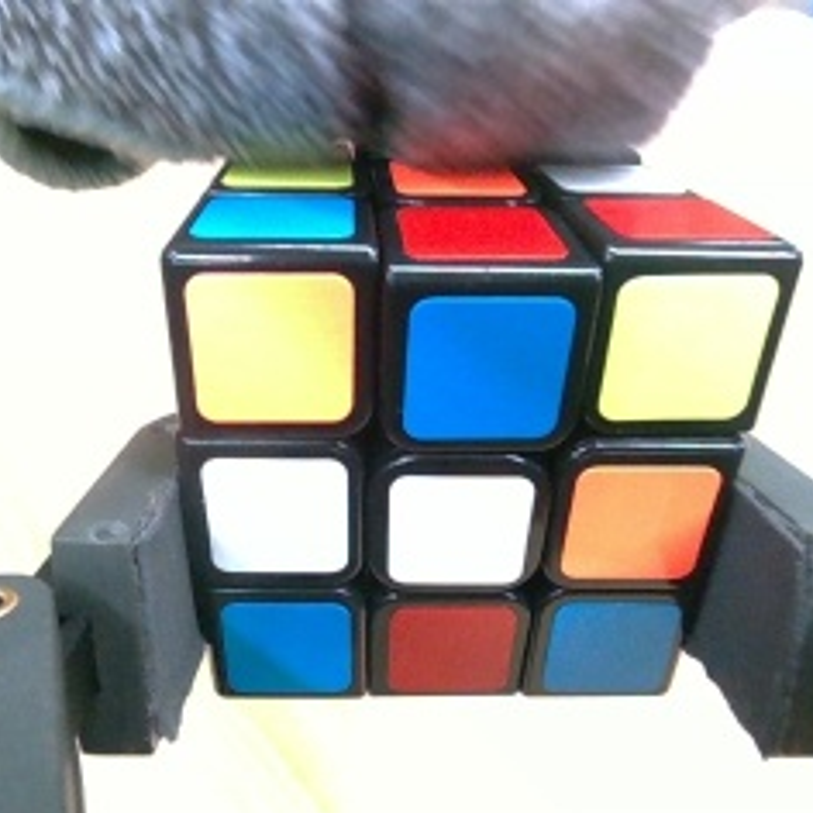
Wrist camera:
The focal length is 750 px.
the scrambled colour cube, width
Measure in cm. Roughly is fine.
6 cm
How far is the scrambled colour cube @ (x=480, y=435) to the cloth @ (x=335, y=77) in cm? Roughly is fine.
5 cm
